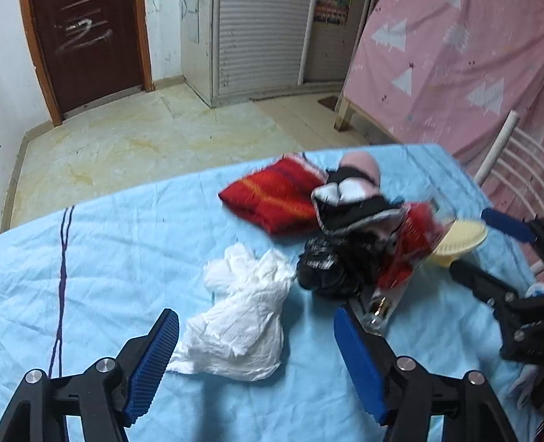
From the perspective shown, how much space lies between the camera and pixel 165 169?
4.297ft

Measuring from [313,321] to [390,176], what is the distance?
0.578ft

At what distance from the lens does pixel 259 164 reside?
9.44 inches

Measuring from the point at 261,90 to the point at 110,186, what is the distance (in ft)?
4.144

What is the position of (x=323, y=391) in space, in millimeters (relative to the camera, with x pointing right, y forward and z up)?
(32, 130, -98)

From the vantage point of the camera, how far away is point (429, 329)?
0.161m

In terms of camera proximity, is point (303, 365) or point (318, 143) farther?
point (318, 143)

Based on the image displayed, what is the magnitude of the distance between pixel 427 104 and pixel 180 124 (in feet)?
4.821

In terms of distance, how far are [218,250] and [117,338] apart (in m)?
0.091

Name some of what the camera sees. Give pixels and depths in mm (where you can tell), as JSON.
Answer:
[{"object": "red knitted cloth", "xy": [274, 196], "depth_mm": 189}, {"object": "crumpled white tissue", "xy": [240, 322], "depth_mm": 125}, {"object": "crumpled black bag", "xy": [324, 268], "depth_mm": 135}, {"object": "small glass bottle", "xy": [378, 311]}, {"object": "light blue bedsheet", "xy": [114, 261], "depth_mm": 161}]

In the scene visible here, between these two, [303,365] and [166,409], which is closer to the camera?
[166,409]

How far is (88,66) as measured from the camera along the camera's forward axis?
1425 mm

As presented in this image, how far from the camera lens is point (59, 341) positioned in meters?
0.118

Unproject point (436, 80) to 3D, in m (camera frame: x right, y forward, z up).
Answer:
(0.841, 1.020, 0.730)

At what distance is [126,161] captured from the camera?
132.0 cm

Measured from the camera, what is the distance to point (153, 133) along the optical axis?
1500 mm

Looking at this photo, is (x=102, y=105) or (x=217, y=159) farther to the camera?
(x=102, y=105)

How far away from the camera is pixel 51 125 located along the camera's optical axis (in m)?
1.503
